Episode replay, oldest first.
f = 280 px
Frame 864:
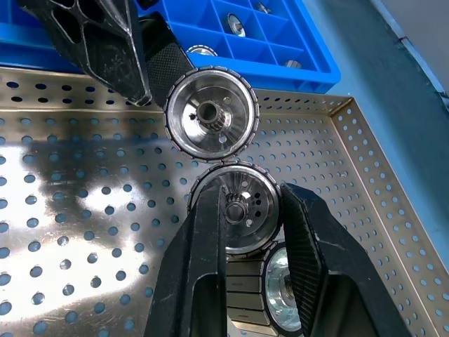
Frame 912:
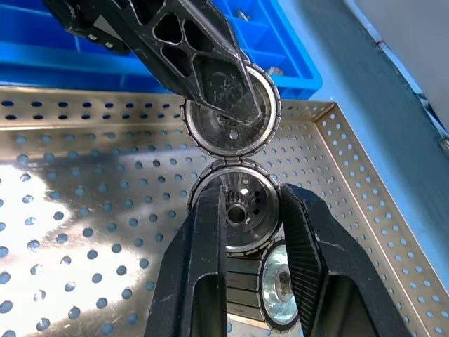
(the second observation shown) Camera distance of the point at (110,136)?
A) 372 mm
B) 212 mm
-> B
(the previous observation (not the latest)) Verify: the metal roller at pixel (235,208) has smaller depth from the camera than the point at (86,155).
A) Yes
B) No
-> A
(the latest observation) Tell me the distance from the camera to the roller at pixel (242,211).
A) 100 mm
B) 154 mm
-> A
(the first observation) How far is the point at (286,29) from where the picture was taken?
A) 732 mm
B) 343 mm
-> B
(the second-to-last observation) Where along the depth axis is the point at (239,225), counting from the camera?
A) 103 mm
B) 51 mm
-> A
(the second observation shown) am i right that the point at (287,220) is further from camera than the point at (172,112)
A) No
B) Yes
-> A
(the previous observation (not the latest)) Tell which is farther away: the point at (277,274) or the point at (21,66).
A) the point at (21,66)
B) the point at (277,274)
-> A
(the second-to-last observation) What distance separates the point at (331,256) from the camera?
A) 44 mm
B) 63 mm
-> B
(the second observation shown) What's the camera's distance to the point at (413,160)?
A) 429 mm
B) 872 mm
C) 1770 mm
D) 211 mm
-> A
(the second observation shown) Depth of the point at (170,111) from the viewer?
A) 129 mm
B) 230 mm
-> B
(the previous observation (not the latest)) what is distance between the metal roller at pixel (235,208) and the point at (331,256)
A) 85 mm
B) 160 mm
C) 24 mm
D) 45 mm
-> D
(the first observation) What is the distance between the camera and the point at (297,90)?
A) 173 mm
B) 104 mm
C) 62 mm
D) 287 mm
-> D
